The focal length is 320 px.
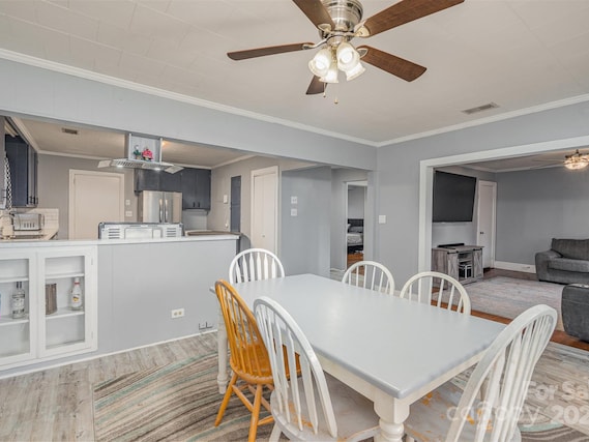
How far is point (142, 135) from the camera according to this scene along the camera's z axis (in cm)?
284

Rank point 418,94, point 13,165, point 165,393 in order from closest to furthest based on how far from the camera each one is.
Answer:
point 165,393
point 418,94
point 13,165

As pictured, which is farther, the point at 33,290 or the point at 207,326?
the point at 207,326

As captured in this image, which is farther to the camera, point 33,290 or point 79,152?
point 79,152

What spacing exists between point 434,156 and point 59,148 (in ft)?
19.5

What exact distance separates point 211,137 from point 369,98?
1572 mm

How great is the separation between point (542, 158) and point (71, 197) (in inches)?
342

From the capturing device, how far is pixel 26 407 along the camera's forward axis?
2018 mm

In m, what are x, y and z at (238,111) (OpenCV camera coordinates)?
(-0.58, -1.14, 3.29)

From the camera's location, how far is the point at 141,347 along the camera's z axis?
2.92 m

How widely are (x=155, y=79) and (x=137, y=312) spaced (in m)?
2.06

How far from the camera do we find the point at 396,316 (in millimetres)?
1633

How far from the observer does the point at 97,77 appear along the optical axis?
2.53m

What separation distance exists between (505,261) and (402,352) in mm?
7568

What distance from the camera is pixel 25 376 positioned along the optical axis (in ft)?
7.85

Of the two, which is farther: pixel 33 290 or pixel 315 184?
pixel 315 184

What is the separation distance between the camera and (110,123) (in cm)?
261

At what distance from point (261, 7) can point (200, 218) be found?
20.2 ft

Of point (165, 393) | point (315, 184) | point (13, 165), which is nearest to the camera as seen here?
point (165, 393)

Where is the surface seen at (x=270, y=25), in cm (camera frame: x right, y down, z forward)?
(-14, -116, 187)

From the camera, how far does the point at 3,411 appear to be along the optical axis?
6.47ft

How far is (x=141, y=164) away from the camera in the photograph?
2.96 m

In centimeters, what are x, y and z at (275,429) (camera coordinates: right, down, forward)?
(-8, 90, 137)
